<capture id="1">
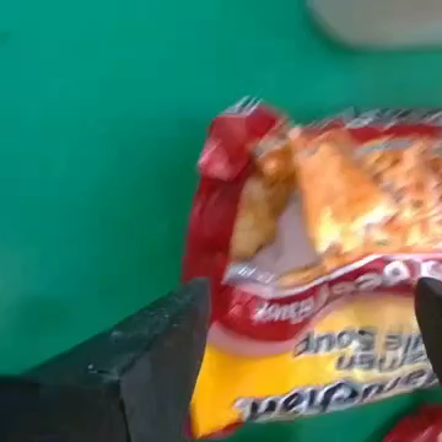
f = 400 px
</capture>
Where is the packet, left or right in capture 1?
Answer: right
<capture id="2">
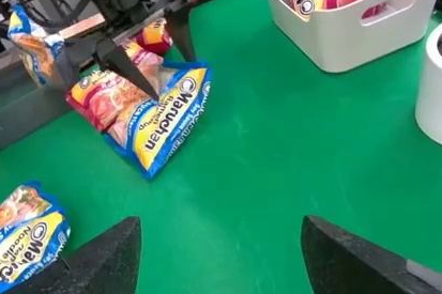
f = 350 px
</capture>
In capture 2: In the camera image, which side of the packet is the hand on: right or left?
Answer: right
